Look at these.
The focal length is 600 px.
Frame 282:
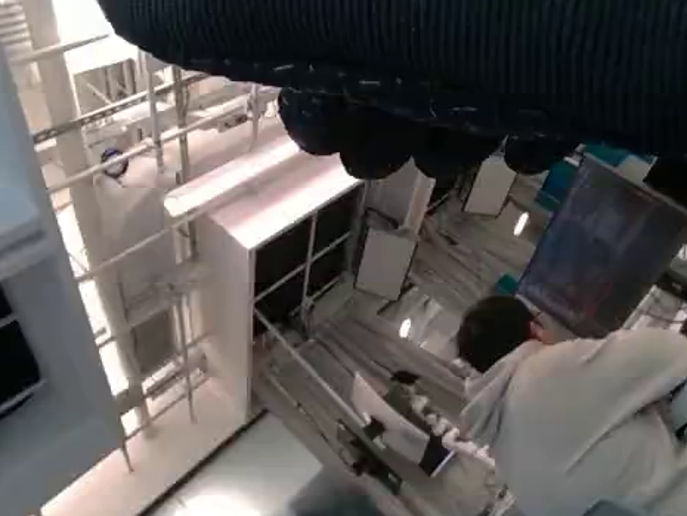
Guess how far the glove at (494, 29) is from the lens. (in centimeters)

5.8 cm

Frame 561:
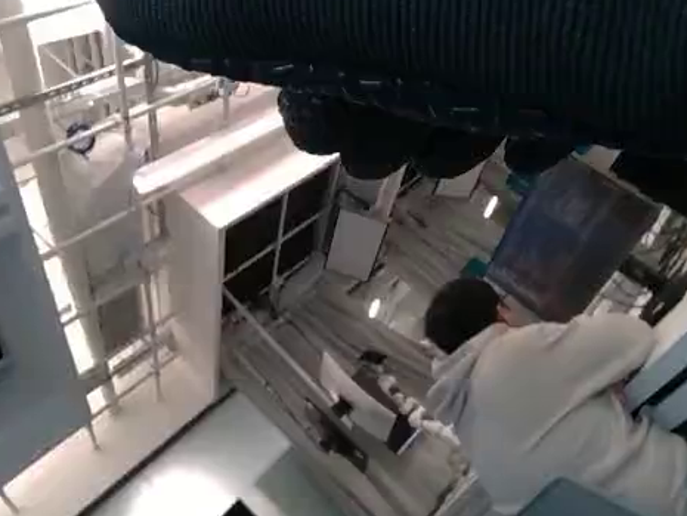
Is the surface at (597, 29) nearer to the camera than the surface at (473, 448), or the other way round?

the surface at (597, 29)

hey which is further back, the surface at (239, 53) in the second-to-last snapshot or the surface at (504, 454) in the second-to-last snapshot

the surface at (504, 454) in the second-to-last snapshot

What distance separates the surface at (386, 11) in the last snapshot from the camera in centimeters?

6.2 cm

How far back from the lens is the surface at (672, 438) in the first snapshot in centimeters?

88.7 cm

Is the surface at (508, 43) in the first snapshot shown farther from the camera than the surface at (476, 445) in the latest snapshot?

no

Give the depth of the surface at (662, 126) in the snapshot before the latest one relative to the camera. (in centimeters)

5.5 cm

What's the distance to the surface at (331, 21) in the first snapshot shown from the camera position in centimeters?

6.5 cm

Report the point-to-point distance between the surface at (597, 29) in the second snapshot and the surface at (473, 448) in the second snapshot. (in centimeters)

116.3 cm

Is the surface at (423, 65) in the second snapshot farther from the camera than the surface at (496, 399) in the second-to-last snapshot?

no

